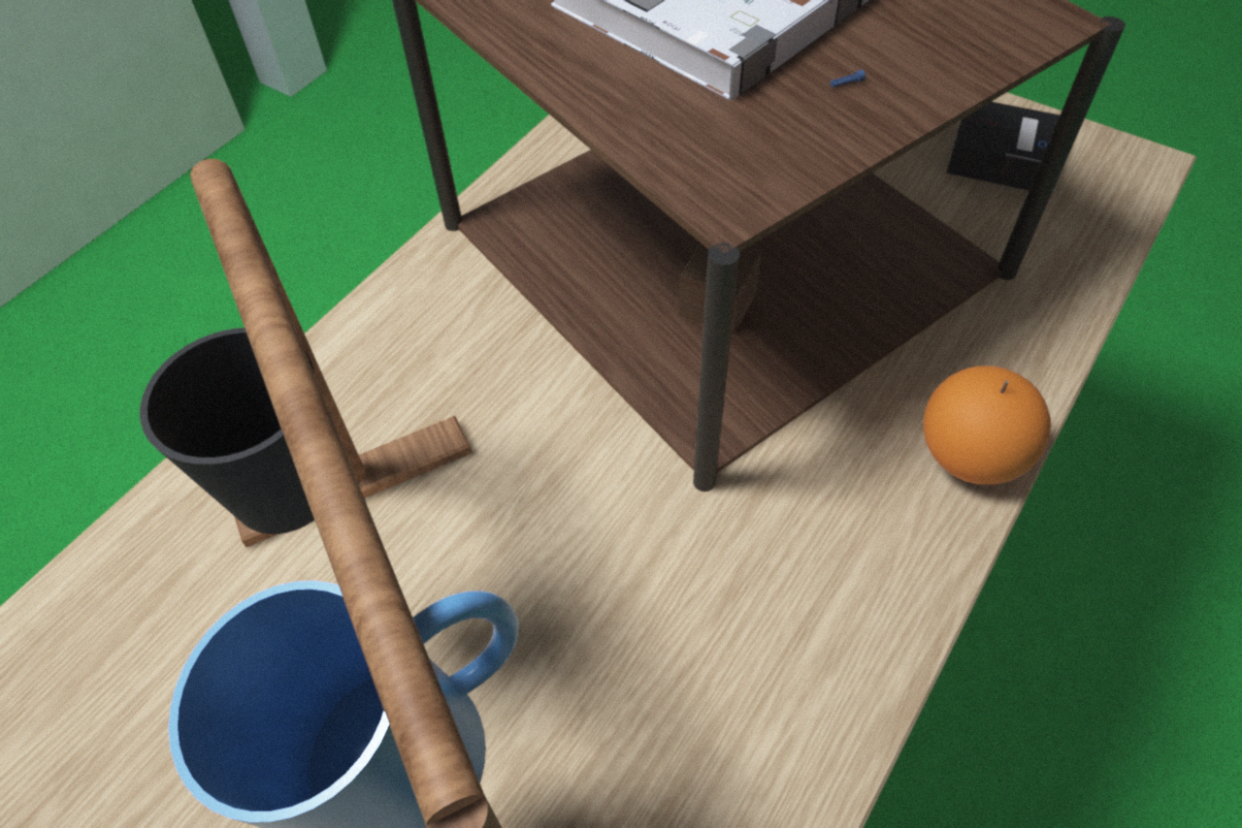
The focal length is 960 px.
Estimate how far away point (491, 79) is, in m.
1.968
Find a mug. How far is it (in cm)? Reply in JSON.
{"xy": [312, 711], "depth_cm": 40.3}
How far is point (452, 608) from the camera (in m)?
0.338
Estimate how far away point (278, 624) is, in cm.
35.1
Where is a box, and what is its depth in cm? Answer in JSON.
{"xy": [1001, 144], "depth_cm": 80.6}
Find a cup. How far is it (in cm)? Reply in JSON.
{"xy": [223, 420], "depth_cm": 44.0}
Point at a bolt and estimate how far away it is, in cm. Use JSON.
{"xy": [849, 79], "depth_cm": 55.3}
